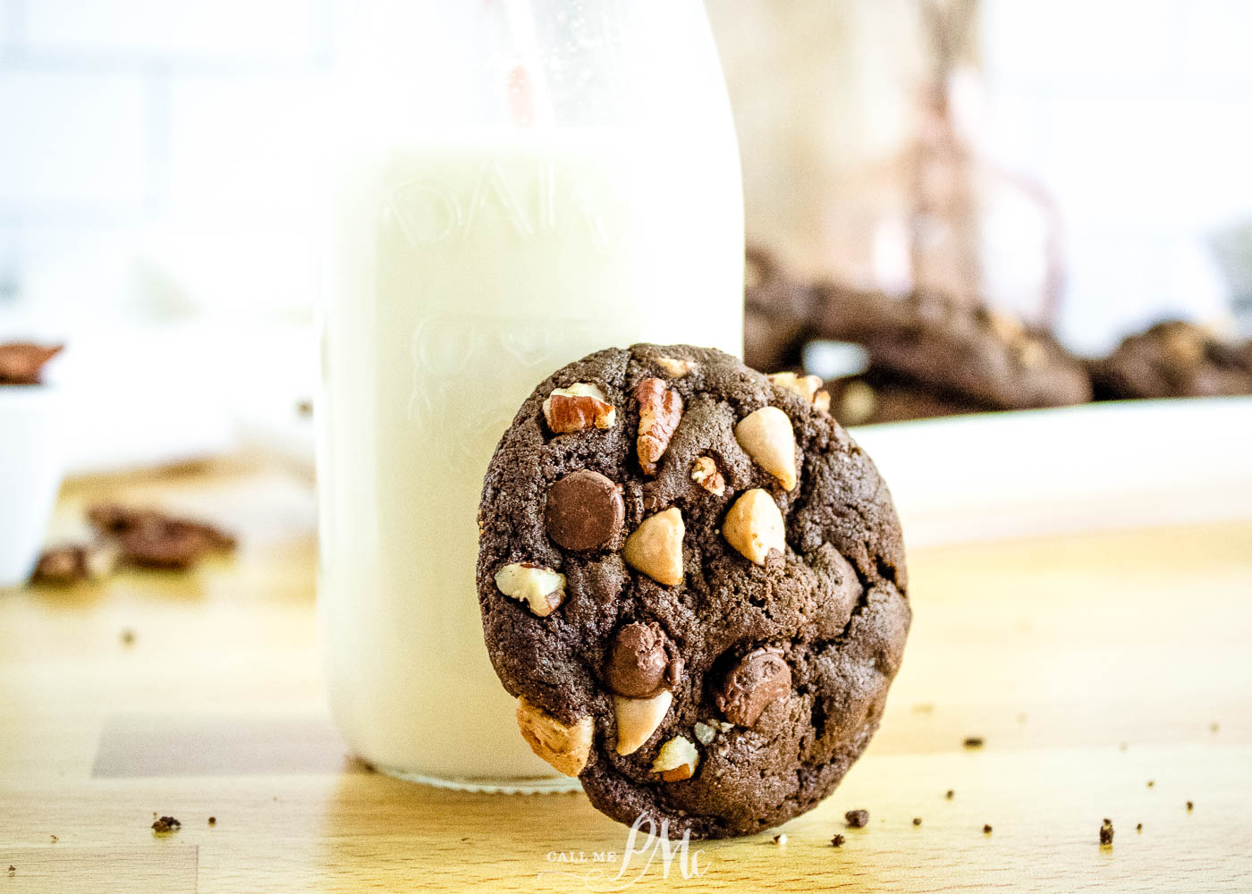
Operator: What width must the gripper clear to close on the chocolate chip near (x=584, y=511)? Roughly is fine. Answer in a sentence.
Robot: My estimate is 1 cm.
Operator: Which is bigger in real life, the chopped nut near (x=656, y=421) or the white milk near (x=463, y=377)? Tell me briefly.
Robot: The white milk, in real size.
Operator: What's the white milk near (x=463, y=377)'s width? Roughly is fine. Tell me briefly.
Robot: Somewhere near 6 cm.
